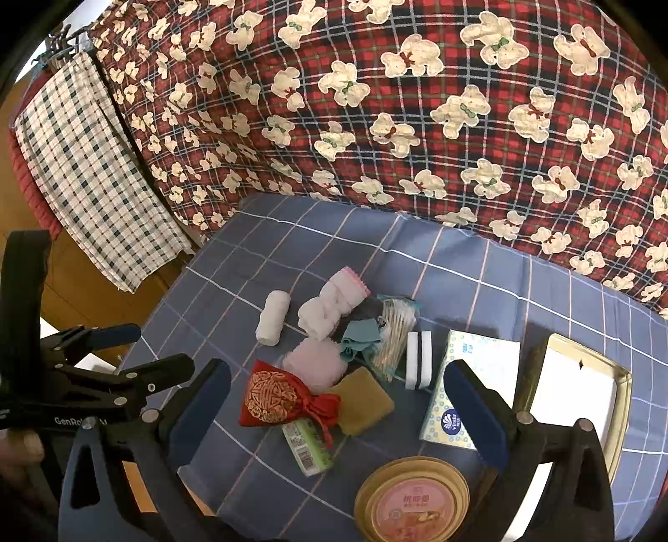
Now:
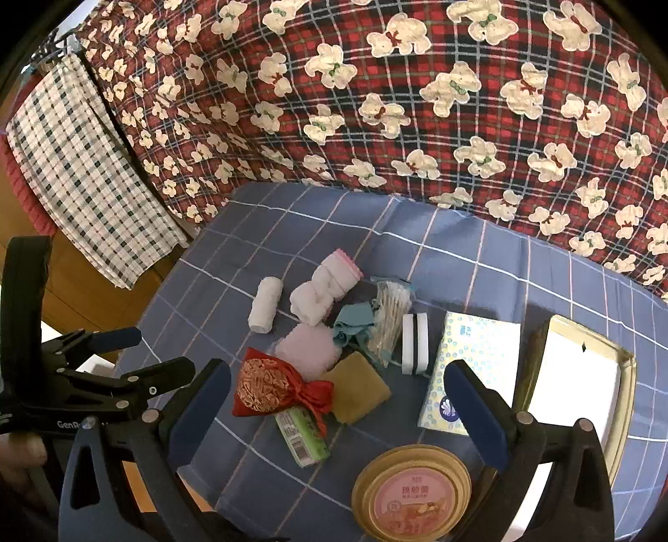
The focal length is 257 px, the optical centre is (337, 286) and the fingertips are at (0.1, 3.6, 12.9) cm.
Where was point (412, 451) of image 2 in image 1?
[413, 462]
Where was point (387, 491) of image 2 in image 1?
[389, 500]
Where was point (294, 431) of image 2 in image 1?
[301, 441]
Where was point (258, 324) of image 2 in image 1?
[266, 337]
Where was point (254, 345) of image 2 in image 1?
[262, 357]
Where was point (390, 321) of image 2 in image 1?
[395, 338]
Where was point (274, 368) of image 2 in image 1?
[282, 380]
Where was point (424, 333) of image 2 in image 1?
[428, 350]
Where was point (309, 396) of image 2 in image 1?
[316, 408]
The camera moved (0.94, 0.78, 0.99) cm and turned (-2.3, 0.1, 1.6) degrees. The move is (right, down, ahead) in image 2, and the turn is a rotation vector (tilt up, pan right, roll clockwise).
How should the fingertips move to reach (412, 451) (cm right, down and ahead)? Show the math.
In image 1: (413, 462)
Lens distortion: too large to triangulate
Depth by eye ≈ 20.4 cm
Right of the camera ≈ 7.3 cm
Down from the camera ≈ 16.0 cm
From the fingertips = (right, down, depth) - fingertips = (7.3, 16.0, 20.4) - (0.1, 3.6, 12.9) = (7.2, 12.4, 7.5) cm
Would closing now pinch that exact spot? no
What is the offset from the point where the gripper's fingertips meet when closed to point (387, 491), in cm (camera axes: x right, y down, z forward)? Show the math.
In image 1: (389, 500)
Lens distortion: too large to triangulate
Depth by eye ≈ 17.7 cm
Right of the camera ≈ 4.6 cm
Down from the camera ≈ 18.9 cm
From the fingertips = (right, down, depth) - fingertips = (4.6, 18.9, 17.7) - (0.1, 3.6, 12.9) = (4.5, 15.3, 4.8) cm
Would closing now pinch that exact spot? no
